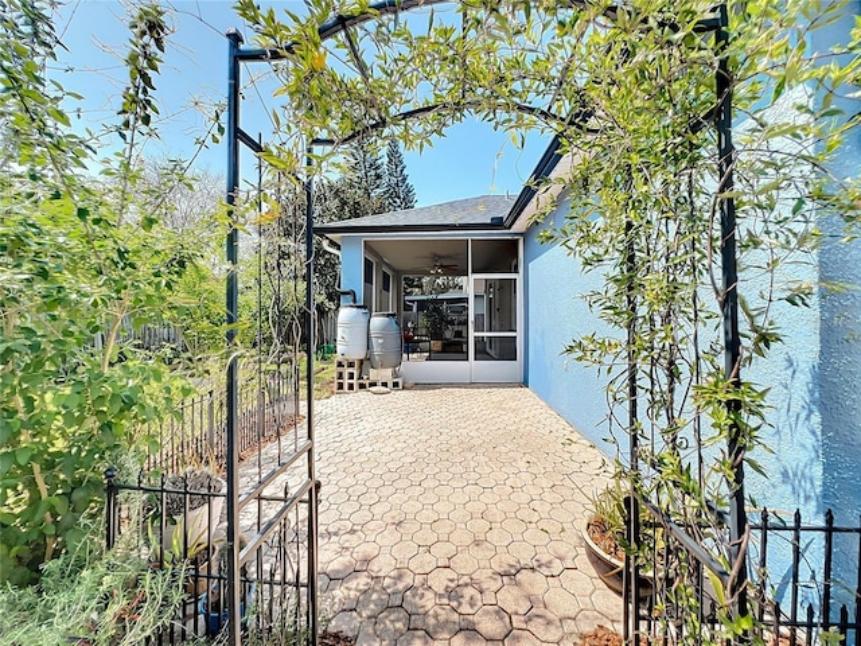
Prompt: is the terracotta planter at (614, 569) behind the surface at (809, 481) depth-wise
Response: Yes

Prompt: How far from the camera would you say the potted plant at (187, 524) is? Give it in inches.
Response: 66.4 inches or so.

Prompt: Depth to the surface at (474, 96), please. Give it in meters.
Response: Maybe 1.526 meters.

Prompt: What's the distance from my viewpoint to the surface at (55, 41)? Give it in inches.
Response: The depth is 60.2 inches.

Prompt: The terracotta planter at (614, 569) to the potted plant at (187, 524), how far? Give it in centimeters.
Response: Approximately 180.8 centimeters.

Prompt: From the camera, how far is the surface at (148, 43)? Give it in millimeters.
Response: The depth is 1548 millimeters.

